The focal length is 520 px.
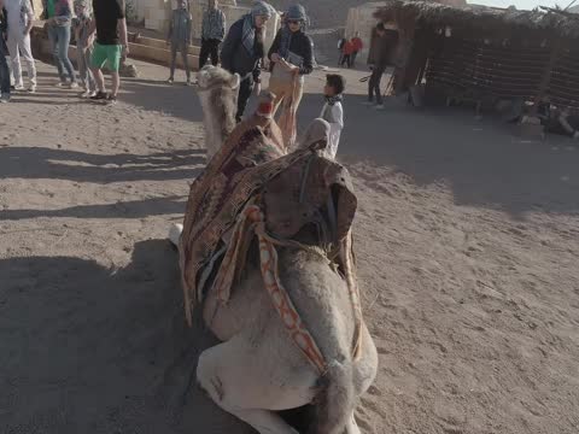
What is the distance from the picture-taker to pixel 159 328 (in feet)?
10.3

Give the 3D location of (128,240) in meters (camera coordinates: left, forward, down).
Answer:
(1.33, 4.24, 0.19)

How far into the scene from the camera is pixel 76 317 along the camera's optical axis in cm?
316

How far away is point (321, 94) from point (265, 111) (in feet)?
33.7

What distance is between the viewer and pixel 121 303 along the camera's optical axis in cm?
336

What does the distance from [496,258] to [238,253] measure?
11.1ft

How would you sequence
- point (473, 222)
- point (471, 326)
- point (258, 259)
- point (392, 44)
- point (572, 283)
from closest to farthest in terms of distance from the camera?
point (258, 259) → point (471, 326) → point (572, 283) → point (473, 222) → point (392, 44)

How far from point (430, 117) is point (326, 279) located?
1062cm

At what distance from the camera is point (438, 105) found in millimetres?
13585

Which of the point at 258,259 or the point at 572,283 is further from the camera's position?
the point at 572,283

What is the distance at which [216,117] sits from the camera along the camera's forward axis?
152 inches

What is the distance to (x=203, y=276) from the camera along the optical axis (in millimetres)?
2609

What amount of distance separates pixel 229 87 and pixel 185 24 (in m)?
7.58

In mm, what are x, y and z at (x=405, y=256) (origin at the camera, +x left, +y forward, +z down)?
(-1029, 4702, 348)

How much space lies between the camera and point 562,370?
11.1 ft

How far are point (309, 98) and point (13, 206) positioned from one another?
885cm

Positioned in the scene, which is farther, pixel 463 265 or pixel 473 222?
pixel 473 222

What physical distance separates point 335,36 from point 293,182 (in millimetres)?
28861

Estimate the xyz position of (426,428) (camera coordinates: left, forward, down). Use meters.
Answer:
(-0.71, 2.75, 1.10)

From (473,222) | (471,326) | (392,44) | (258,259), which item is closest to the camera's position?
(258,259)

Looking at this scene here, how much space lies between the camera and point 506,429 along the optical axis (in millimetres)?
2842

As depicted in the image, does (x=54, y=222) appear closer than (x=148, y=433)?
No

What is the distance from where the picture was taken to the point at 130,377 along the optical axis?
2746 mm
